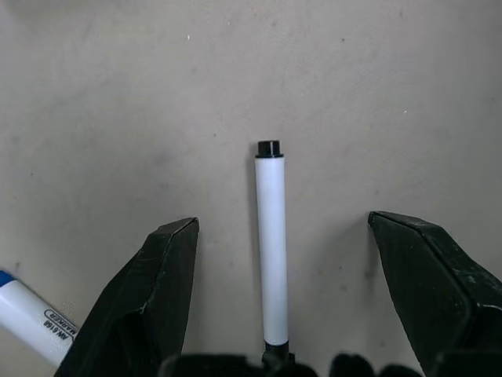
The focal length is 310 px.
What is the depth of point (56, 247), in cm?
12.1
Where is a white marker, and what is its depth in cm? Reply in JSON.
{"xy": [273, 243], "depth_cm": 10.6}
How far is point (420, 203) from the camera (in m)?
0.113
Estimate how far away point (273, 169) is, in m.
0.103
